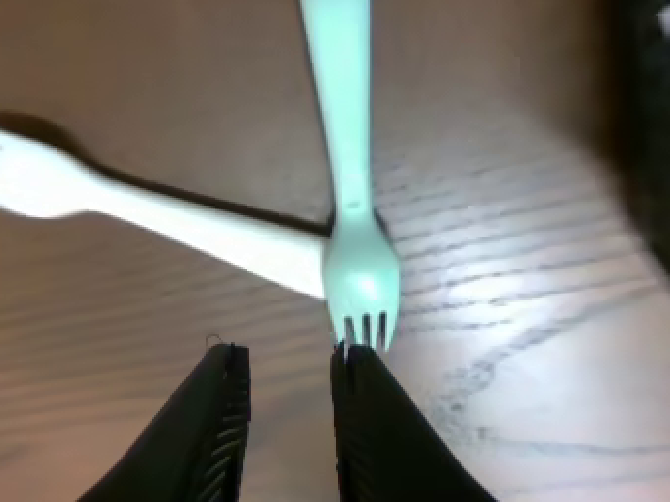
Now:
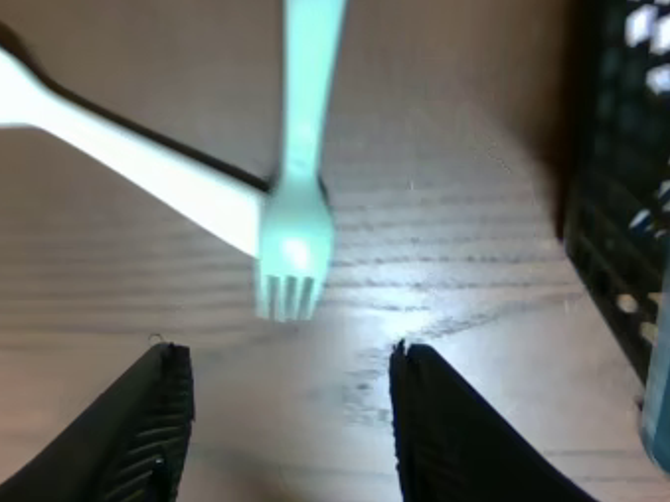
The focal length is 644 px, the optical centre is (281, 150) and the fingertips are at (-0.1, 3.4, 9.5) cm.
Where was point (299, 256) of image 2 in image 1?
[369, 292]
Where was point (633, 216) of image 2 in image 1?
out of view
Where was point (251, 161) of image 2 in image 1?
[306, 208]
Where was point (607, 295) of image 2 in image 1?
out of view
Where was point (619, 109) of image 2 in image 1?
[668, 101]
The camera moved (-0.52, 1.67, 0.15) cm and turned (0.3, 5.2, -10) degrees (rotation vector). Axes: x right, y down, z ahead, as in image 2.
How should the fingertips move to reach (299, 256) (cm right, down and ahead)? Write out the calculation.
Same point in image 1: (369, 292)
Lens distortion: small
With the camera's turn undone = (369, 292) rotated by (-0.3, -5.2, 10) degrees = (284, 303)
Parallax in y = 303 − 256 = 47 px
Pixels from centre = 303 − 150 = 153 px
Depth = (focal length × move down − pixels from centre × move ahead) ÷ parallax = (644 × 1.67 − 153 × 0.15) ÷ 47 = (1075.48 − 22.95) ÷ 47 = 1052.53 ÷ 47 = 22.4 cm
Right of the camera = (x − centre x) × depth ÷ focal length = (299 − 281) × 22.4 ÷ 644 = 0.6 cm
Down from the camera = (y − centre y) × depth ÷ focal length = (256 − 150) × 22.4 ÷ 644 = 3.7 cm
Offset = (right, down, depth) − fingertips = (0.6, 3.7, 22.4) − (-0.1, 3.4, 9.5) = (0.7, 0.3, 12.9) cm
Would closing now pinch that exact spot? no
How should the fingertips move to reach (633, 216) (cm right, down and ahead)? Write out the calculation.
Same point in image 1: out of view, so can't triangulate
Depth ≈ 17.2 cm
Right of the camera = (x − centre x) × depth ÷ focal length = (633 − 281) × 17.2 ÷ 644 = 9.4 cm
Down from the camera = (y − centre y) × depth ÷ focal length = (216 − 150) × 17.2 ÷ 644 = 1.8 cm
Offset = (right, down, depth) − fingertips = (9.4, 1.8, 17.2) − (-0.1, 3.4, 9.5) = (9.5, -1.6, 7.7) cm
Would closing now pinch that exact spot? no
